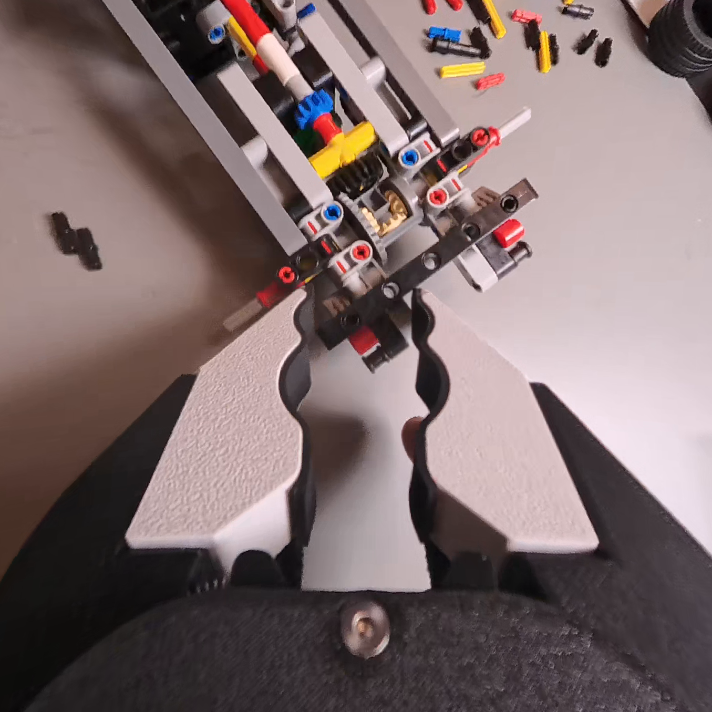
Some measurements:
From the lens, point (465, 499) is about 69 mm away.
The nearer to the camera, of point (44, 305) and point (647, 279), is point (44, 305).
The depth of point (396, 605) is 53 mm.
